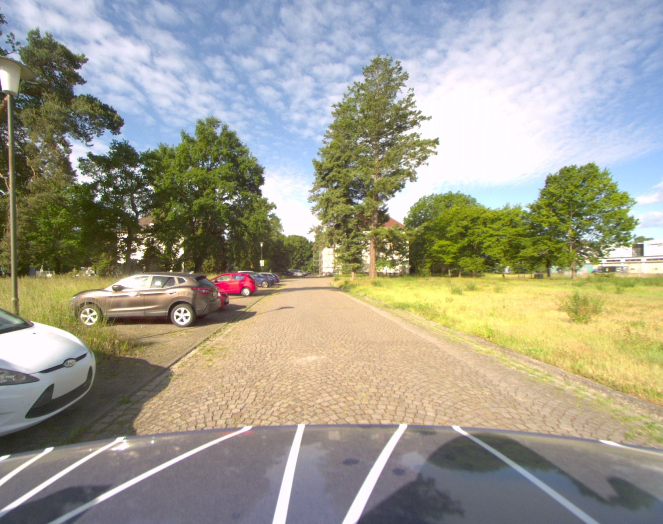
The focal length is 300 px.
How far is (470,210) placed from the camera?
45073 millimetres

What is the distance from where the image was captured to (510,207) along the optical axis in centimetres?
4309

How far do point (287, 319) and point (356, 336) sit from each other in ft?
11.2

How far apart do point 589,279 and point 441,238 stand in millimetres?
23105

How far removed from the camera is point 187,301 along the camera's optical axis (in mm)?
8170

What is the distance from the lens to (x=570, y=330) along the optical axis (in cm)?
831

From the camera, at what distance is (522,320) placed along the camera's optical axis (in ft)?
32.0

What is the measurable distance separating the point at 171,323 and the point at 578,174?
37.6 meters

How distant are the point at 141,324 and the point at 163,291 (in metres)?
1.36

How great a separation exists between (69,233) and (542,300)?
59262 millimetres

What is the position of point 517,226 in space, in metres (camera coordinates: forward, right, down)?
(42.50, 24.01, -4.54)

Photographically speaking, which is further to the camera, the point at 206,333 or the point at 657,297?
the point at 657,297

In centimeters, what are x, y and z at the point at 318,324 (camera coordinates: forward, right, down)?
(906, -44, 189)

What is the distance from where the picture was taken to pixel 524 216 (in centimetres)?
3680

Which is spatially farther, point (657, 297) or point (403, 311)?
point (657, 297)

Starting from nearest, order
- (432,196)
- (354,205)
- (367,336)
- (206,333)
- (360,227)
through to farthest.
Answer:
1. (367,336)
2. (206,333)
3. (354,205)
4. (360,227)
5. (432,196)

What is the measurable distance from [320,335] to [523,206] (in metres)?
44.1

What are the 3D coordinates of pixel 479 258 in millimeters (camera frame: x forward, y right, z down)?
(45221, 20496, -335)

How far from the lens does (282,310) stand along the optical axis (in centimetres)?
1222

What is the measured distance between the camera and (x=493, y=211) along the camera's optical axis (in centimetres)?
4292

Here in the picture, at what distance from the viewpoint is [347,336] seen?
746 centimetres

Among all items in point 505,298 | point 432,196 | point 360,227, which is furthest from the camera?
point 432,196

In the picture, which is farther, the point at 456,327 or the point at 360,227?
the point at 360,227
